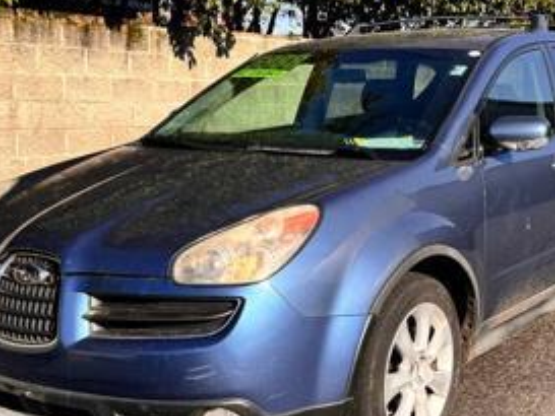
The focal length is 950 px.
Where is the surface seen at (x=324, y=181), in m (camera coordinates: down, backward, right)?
(-0.10, -3.49, 0.17)

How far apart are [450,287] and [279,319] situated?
3.42 feet

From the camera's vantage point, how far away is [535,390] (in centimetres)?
438

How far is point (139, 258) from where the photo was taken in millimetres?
3154

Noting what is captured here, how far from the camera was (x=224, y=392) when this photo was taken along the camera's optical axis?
9.92ft

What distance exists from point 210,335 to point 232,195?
23.7 inches

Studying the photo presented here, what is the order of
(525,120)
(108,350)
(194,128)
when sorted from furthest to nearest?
(194,128), (525,120), (108,350)

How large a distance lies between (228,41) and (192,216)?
6.81 metres

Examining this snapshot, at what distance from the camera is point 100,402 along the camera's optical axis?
3.11 metres

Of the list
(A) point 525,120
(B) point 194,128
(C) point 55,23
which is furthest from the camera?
(C) point 55,23

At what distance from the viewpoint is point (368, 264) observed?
10.7ft

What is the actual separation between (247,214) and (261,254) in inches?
6.8

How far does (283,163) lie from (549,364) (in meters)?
1.93

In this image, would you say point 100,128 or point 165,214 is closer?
point 165,214

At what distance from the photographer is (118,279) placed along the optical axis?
3.14 m

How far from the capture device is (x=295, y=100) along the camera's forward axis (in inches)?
180

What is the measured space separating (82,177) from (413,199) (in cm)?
141

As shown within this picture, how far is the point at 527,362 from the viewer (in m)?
4.80

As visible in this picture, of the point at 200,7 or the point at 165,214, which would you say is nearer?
the point at 165,214

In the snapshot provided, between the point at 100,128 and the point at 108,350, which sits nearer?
the point at 108,350

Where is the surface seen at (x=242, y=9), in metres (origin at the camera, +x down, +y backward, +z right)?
(-2.02, -9.69, -0.34)

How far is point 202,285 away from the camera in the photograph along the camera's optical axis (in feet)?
10.1

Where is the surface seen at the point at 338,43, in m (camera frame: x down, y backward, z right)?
(-0.86, -4.93, 0.32)
